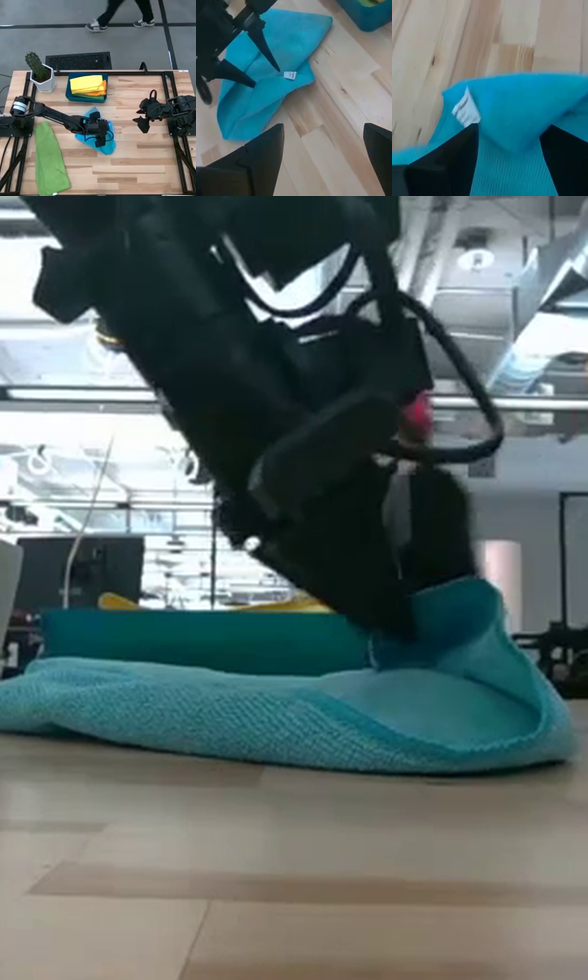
Prompt: Is the white tag at (290, 75) further left than the gripper is?
Response: yes

Prompt: Please estimate how far the white tag at (290, 75) lies ahead of the gripper tips along its pointing axis. I need it in cm. Digits only.
Response: 19.5

